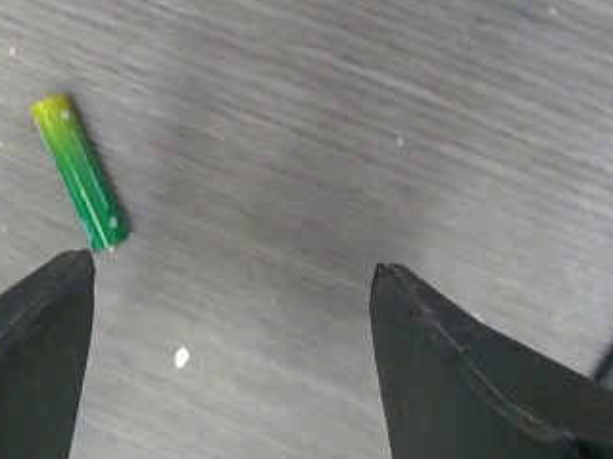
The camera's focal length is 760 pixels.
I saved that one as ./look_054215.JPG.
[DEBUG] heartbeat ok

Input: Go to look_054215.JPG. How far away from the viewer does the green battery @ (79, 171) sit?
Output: Approximately 193 millimetres.
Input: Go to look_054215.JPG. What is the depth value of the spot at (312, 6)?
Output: That's 190 millimetres.
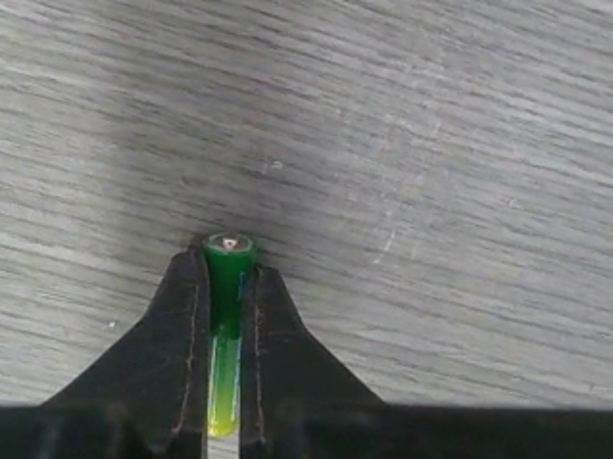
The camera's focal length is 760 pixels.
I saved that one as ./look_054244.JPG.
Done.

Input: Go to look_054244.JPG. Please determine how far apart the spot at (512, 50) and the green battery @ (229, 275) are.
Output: Approximately 65 millimetres.
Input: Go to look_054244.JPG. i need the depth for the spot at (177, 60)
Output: Close to 132 millimetres.
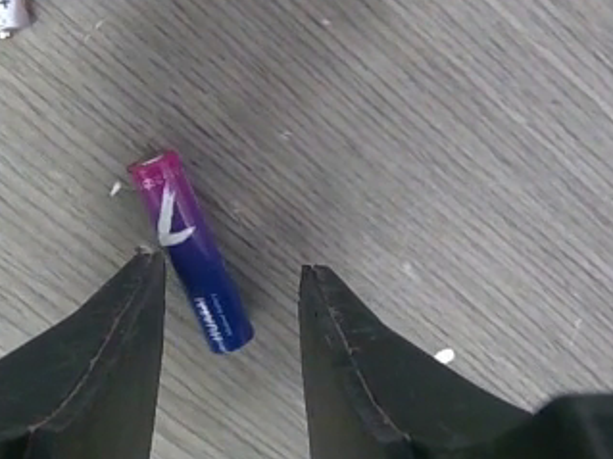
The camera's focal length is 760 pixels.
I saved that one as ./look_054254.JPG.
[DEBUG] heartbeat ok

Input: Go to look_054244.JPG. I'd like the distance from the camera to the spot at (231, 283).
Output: Its depth is about 128 millimetres.
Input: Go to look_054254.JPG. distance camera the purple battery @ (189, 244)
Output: Somewhere near 148 millimetres.
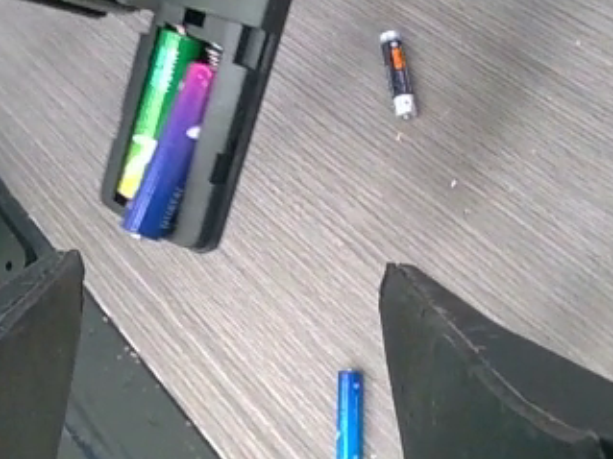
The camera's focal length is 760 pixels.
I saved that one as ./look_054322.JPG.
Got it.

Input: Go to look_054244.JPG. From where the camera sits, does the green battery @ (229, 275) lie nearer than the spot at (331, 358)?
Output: No
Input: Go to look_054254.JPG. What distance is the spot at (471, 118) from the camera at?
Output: It's 154 millimetres away.
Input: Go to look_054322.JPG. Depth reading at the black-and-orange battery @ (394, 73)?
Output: Roughly 345 millimetres.
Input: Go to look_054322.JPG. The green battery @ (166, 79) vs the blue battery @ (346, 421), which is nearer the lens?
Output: The green battery is closest.
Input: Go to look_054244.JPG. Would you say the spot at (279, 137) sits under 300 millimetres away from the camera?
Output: Yes
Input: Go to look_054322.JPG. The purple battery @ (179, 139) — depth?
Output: 176 millimetres from the camera.
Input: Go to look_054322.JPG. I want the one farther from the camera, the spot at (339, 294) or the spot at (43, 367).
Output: The spot at (339, 294), it's more distant.
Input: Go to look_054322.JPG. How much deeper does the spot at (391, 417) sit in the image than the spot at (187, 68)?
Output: Something like 159 millimetres.
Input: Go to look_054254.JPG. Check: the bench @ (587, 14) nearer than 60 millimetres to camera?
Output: No
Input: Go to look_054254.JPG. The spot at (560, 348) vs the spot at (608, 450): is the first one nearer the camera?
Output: No
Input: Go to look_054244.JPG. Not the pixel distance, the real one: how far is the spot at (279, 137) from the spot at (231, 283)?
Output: Straight line: 30 millimetres.
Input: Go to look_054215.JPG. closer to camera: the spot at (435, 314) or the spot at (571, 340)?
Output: The spot at (435, 314), by the look of it.
